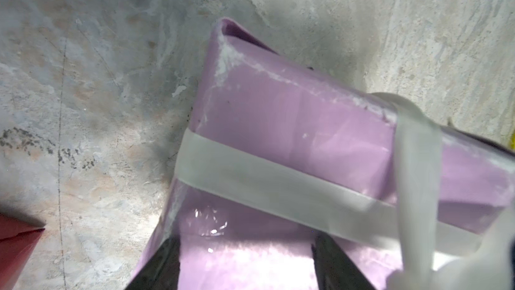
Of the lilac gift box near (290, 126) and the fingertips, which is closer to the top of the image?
the lilac gift box near (290, 126)
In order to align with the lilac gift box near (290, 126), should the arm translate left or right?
right
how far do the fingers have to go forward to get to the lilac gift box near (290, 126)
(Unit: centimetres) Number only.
1.3
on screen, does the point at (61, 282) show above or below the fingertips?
below
